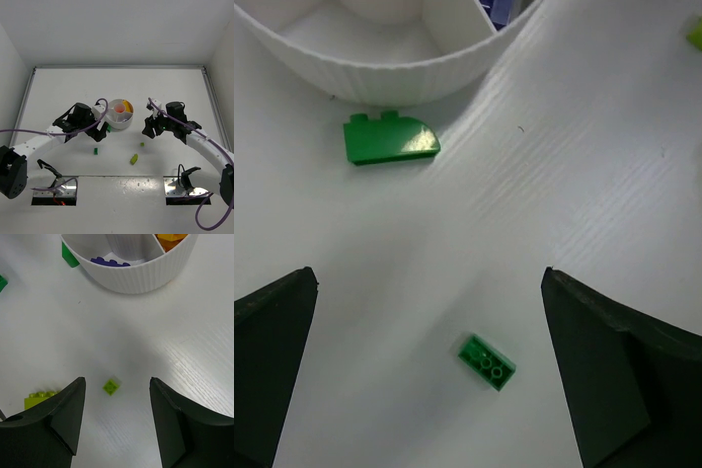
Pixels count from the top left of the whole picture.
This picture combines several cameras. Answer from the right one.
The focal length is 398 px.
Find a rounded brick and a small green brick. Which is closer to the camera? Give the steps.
Rounded brick: at (389, 139), depth ≈ 20.0 cm
Small green brick: at (485, 362), depth ≈ 23.6 cm
Depths: 20.0 < 23.6
Closer to the camera: rounded brick
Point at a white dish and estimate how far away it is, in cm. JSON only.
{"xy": [391, 82], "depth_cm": 16.0}
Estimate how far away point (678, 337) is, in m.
0.08
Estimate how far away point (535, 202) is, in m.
0.24
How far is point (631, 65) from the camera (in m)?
0.24
